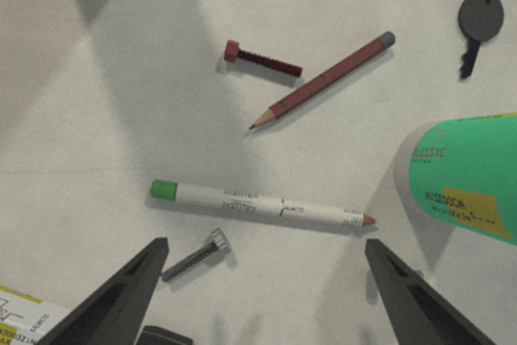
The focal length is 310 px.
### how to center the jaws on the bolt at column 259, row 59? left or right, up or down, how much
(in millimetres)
left by 4mm, up by 59mm

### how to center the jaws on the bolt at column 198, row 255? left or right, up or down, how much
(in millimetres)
left by 35mm, down by 33mm

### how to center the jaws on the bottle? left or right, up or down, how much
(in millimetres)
right by 84mm, up by 23mm

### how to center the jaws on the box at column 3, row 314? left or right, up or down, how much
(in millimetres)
left by 118mm, down by 44mm

